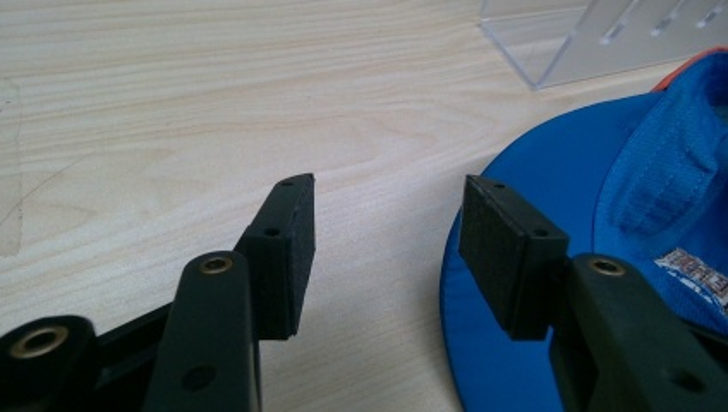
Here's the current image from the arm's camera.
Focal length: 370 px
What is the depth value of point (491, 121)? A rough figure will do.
20 cm
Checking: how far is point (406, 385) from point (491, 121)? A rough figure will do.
14 cm
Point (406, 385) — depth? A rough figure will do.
12 cm
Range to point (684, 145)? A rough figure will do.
15 cm
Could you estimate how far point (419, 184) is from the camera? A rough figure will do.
17 cm
